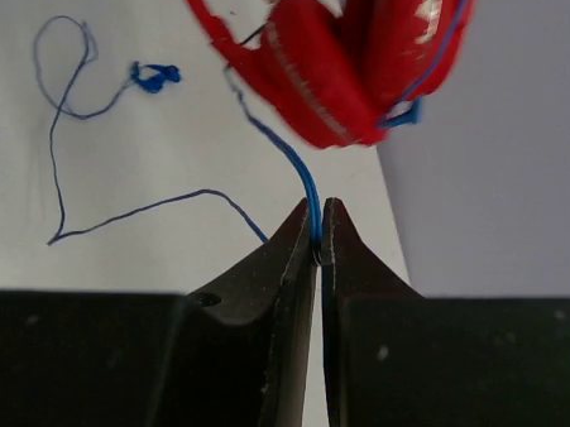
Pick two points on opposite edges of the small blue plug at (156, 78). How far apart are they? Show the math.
Real span: about 4.6 cm
Edge pixels: (131, 75), (178, 81)
Apparent span = sqrt((178 - 131)^2 + (81 - 75)^2) = 47 px
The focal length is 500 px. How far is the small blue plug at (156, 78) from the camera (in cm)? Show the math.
Distance = focal length * real span / apparent span = 500 * 4.6 / 47 = 48.9 cm
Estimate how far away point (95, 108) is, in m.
0.45
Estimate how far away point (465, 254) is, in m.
0.67
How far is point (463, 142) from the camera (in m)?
0.65
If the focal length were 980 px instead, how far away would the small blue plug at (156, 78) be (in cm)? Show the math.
Distance = focal length * real span / apparent span = 980 * 4.6 / 47 = 95.9 cm
